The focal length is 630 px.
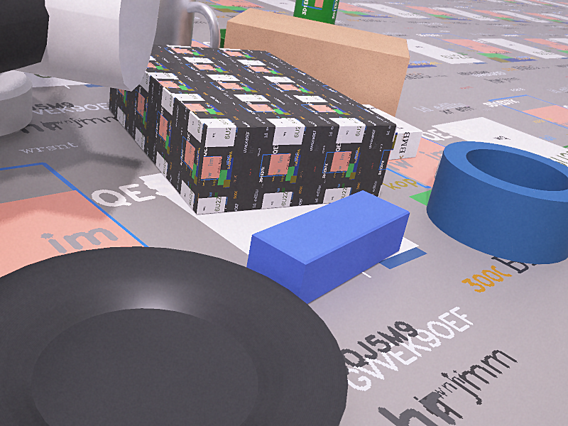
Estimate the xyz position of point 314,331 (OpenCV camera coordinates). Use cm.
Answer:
(1.4, 5.5, 29.1)

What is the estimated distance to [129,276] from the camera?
313mm

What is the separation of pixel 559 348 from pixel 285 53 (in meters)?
0.399

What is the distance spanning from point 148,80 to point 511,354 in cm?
31.4

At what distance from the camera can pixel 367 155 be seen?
18.13 inches

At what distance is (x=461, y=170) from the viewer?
0.434m

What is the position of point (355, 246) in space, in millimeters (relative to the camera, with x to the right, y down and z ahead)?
(40, 19, 356)

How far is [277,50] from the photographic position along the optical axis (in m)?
0.630

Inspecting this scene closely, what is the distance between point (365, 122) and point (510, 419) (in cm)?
23.5

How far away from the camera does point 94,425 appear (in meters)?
0.235

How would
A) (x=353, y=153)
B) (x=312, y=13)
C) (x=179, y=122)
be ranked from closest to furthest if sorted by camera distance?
(x=179, y=122) → (x=353, y=153) → (x=312, y=13)

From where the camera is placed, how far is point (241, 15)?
26.32 inches

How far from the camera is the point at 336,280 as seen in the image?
1.166 ft

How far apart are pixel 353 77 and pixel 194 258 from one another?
360 millimetres

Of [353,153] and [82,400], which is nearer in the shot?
[82,400]

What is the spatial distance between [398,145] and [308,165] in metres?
0.163

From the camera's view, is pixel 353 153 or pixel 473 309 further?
pixel 353 153

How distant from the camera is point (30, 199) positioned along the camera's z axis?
392 millimetres

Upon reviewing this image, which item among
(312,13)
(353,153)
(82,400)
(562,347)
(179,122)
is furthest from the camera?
(312,13)

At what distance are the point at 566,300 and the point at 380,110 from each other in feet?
0.947

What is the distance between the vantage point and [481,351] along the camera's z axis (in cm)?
32.7

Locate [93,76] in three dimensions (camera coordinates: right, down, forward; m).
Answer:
(-0.103, -0.074, 0.340)

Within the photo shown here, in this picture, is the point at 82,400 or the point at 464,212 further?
the point at 464,212
